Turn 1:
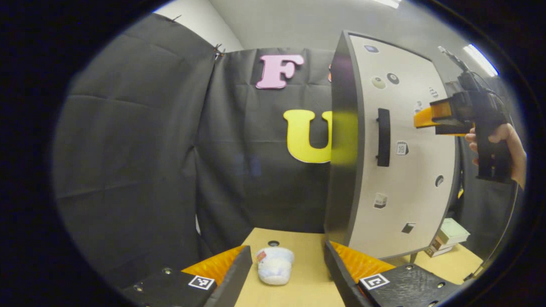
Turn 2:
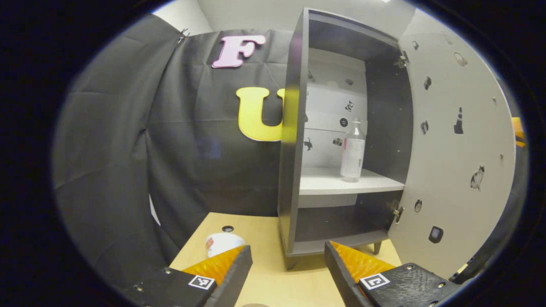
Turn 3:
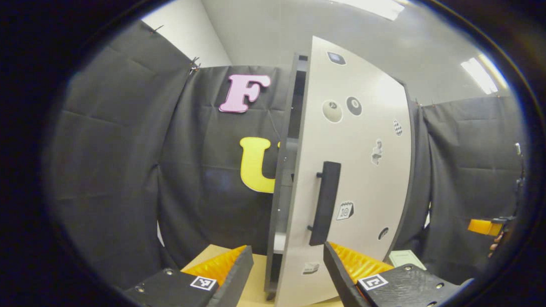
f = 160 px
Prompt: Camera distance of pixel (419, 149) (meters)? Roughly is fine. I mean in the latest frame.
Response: 0.74

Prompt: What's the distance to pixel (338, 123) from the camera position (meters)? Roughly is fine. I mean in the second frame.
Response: 0.74

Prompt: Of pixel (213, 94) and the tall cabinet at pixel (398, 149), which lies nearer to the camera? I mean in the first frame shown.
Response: tall cabinet at pixel (398, 149)

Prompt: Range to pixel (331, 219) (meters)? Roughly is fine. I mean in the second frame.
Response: 0.64

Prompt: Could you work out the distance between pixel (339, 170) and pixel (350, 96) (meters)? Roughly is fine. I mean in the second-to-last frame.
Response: 0.45

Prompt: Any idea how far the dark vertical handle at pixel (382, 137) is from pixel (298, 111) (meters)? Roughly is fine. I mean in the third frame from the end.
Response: 0.71

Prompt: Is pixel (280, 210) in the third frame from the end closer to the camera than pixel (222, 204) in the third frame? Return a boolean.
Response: False

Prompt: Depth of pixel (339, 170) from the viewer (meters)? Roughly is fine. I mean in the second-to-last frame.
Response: 0.69

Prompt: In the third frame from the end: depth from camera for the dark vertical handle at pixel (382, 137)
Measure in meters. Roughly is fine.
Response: 0.36

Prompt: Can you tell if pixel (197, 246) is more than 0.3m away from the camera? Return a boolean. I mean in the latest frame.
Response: True

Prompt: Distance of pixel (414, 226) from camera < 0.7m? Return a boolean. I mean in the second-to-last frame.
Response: True

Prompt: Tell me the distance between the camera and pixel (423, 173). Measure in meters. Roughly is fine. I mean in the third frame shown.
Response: 0.72

